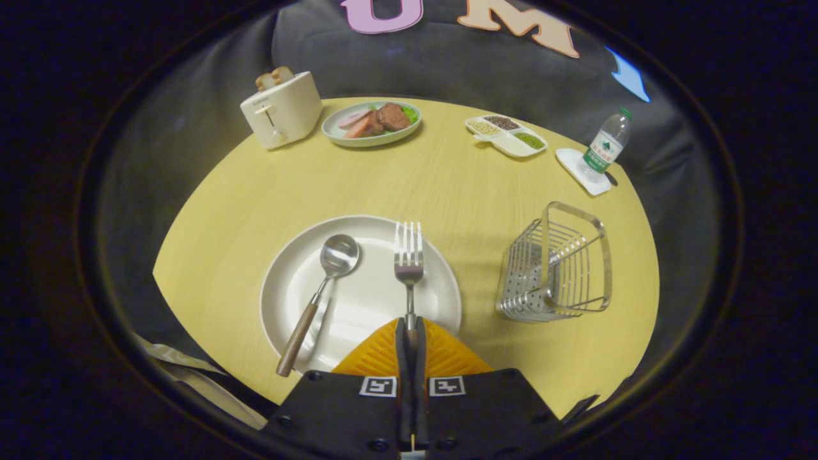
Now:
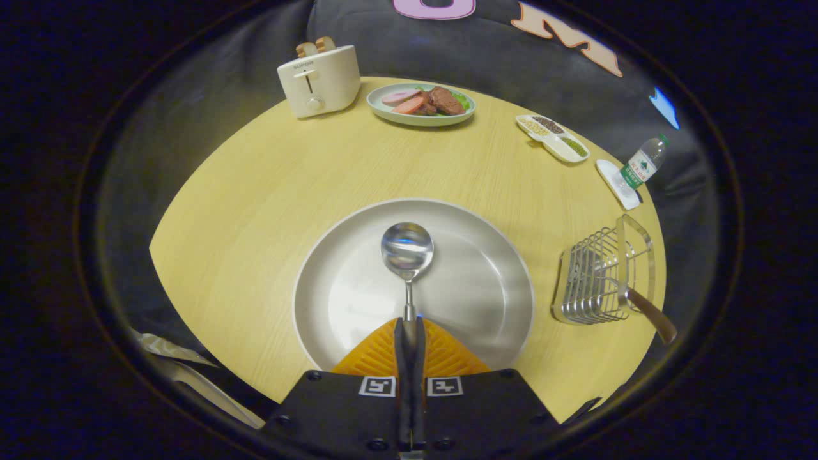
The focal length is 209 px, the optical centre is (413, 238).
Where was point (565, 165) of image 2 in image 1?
[517, 161]
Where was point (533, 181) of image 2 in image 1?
[476, 183]
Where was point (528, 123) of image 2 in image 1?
[477, 125]
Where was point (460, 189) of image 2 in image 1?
[399, 201]
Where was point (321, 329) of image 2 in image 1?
[283, 327]
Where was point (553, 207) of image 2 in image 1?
[498, 206]
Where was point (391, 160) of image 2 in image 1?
[340, 182]
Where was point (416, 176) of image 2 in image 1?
[360, 194]
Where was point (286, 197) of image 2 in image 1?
[258, 222]
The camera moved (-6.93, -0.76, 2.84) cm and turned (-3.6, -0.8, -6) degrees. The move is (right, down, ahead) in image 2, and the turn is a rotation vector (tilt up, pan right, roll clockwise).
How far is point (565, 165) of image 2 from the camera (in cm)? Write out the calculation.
In image 1: (517, 161)
Lens distortion: too large to triangulate
Depth ≈ 29.4 cm
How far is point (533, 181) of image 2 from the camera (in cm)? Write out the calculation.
In image 1: (476, 183)
Lens distortion: too large to triangulate
Depth ≈ 27.2 cm
